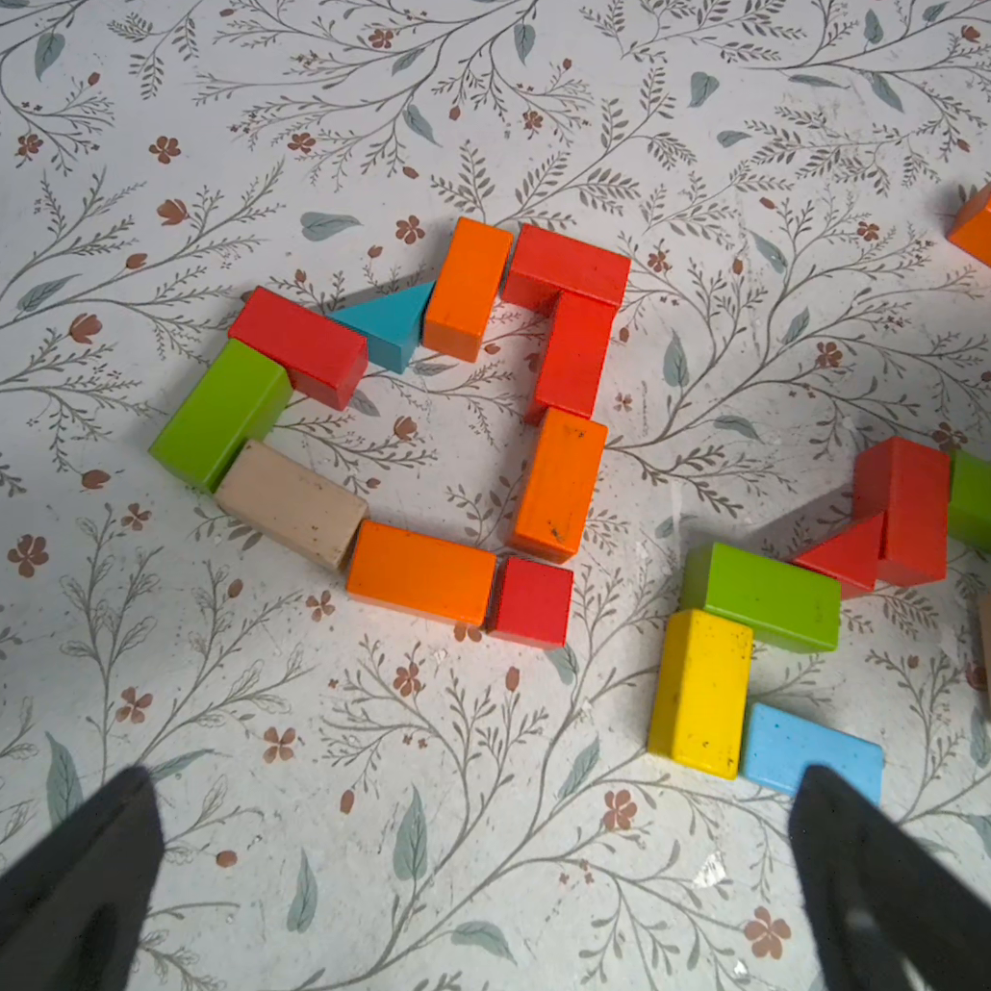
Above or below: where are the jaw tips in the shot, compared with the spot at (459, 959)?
Above.
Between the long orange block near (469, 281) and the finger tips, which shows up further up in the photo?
The long orange block near (469, 281).
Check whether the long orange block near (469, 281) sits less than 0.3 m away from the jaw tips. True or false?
True.
